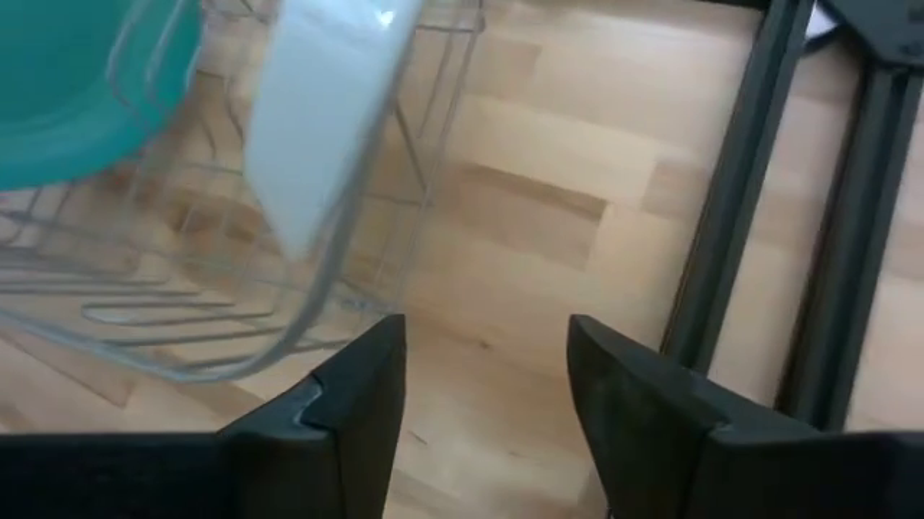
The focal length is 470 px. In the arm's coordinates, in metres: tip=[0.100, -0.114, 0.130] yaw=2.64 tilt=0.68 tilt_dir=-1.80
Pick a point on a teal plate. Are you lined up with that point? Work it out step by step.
Teal plate: pixel (87, 72)
Going straight down, the gripper lands at: (540, 371)
Error right in the image: about -0.270 m
Error up in the image: about 0.182 m
Image right, in the arm's axes = (cos(yaw), sin(yaw)) = (cos(2.64), sin(2.64)) = (-0.877, 0.481)
Image up, in the arm's axes = (-sin(yaw), cos(yaw)) = (-0.481, -0.877)
Move = error right * image right + error up * image up = -0.270 * (-0.877, 0.481) + 0.182 * (-0.481, -0.877) = (0.149, -0.289) m
New position = tip + move = (0.100, -0.114) + (0.149, -0.289) = (0.249, -0.403) m
Distance to move = sqrt(0.149^2 + (-0.289)^2) = 0.325 m
Lined up (within 0.02 m)? 0.325 >= 0.02, so no
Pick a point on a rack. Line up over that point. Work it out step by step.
Rack: pixel (217, 289)
Going straight down, the gripper lands at: (540, 371)
Error right in the image: about -0.197 m
Error up in the image: about 0.052 m
Image right, in the arm's axes = (cos(yaw), sin(yaw)) = (cos(2.64), sin(2.64)) = (-0.877, 0.481)
Image up, in the arm's axes = (-sin(yaw), cos(yaw)) = (-0.481, -0.877)
Move = error right * image right + error up * image up = -0.197 * (-0.877, 0.481) + 0.052 * (-0.481, -0.877) = (0.148, -0.140) m
New position = tip + move = (0.100, -0.114) + (0.148, -0.140) = (0.248, -0.254) m
Distance to move = sqrt(0.148^2 + (-0.140)^2) = 0.204 m
Lined up to begin with (within 0.02 m)? 0.204 >= 0.02, so no
